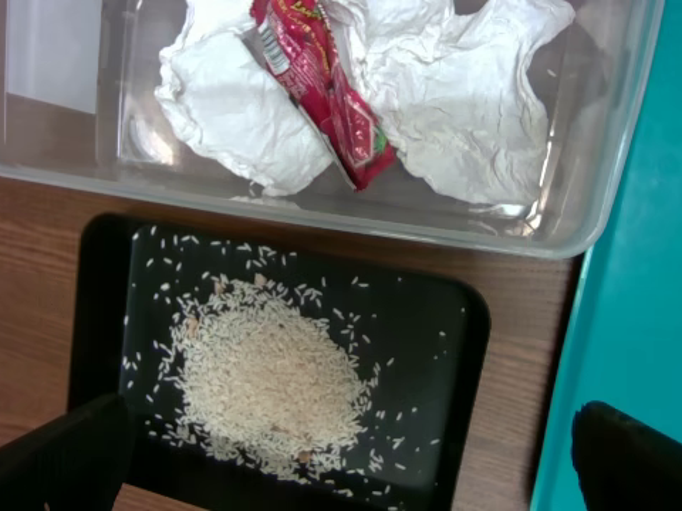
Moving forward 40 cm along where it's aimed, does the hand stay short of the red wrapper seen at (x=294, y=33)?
no

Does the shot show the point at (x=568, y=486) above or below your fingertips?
below

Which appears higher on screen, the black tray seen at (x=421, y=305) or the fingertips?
the black tray seen at (x=421, y=305)

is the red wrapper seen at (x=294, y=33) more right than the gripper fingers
no

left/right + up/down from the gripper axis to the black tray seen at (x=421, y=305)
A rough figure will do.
4 cm right / 9 cm down

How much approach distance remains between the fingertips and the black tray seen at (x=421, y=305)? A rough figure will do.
19 cm

